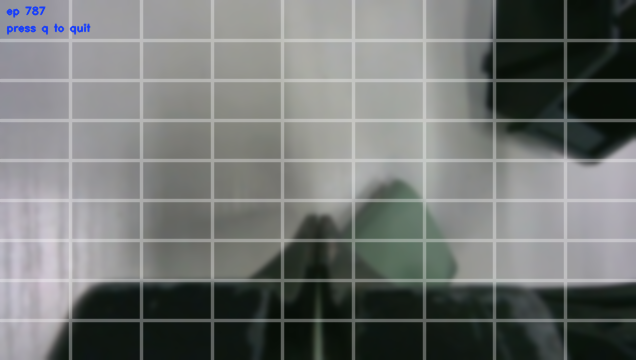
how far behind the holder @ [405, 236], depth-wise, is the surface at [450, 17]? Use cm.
About 5.1 centimeters further away.

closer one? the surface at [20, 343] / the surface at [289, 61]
The surface at [20, 343].

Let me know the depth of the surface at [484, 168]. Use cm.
24.2 centimeters, roughly.

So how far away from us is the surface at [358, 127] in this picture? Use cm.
Its depth is about 18.4 centimeters.

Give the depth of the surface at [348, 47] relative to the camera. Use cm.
18.3 centimeters from the camera.

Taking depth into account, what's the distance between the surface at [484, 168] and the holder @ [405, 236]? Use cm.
Estimated: 10.8 centimeters.

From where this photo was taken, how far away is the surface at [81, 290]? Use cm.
It's about 11.9 centimeters away.

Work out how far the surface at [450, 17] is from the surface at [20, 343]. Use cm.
Best guess: 28.4 centimeters.

